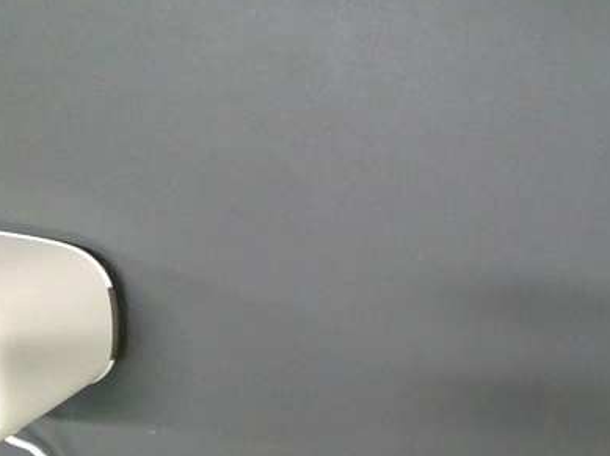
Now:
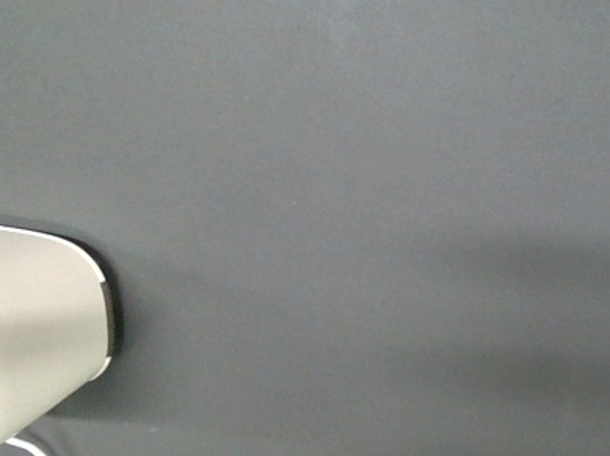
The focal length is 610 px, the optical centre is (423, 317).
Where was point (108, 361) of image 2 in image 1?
[112, 364]
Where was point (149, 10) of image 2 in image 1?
[163, 36]
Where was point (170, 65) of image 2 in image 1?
[180, 86]
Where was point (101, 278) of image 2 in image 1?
[108, 283]
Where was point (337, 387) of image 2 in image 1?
[330, 392]
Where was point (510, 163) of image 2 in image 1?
[494, 181]
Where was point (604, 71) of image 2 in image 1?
[581, 97]
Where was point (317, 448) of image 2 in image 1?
[310, 452]
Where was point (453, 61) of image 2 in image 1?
[442, 87]
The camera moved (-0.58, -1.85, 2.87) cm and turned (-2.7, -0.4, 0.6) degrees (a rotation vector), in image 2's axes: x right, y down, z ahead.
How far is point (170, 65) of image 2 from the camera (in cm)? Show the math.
Same point in image 1: (180, 86)
Lens distortion: small
Without the rotation = (180, 86) rotated by (2.7, 0.4, -0.6) degrees = (178, 56)
Disparity in y = 56 - 65 = -9 px, too small to triangulate
Depth ~ 45.7 cm
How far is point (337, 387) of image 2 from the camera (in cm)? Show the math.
Same point in image 1: (330, 392)
Lens distortion: small
Without the rotation = (330, 392) rotated by (2.7, 0.4, -0.6) degrees = (335, 364)
Disparity in y = 364 - 387 = -23 px
Pixels from centre = 364 - 317 = 47 px
Depth = (focal length * move down - pixels from centre * move ahead) / disparity = (610 * (-1.85) - 47 * 2.87) / (-23) = (-1128.5 - 134.89) / (-23) = -1263.39 / (-23) = 54.9 cm
